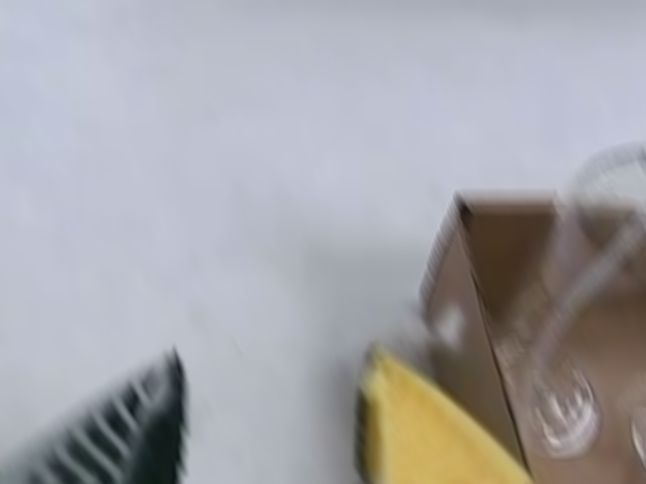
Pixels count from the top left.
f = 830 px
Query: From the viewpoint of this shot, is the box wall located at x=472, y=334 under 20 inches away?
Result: Yes.
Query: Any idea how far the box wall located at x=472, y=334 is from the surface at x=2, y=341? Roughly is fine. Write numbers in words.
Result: Six inches.
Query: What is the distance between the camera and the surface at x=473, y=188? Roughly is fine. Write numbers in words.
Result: Thirteen inches.
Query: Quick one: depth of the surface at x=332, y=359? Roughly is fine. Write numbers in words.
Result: Eleven inches.
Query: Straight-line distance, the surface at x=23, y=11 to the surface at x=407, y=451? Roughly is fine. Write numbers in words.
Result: Thirteen inches.
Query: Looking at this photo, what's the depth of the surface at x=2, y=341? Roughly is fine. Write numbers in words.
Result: Ten inches.
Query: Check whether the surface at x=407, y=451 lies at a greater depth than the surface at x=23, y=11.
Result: No.
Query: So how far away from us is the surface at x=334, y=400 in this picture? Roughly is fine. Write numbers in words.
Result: Ten inches.
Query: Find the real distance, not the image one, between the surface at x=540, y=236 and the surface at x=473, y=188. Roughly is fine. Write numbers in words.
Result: Three inches.
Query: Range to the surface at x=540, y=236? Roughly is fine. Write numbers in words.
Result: Ten inches.
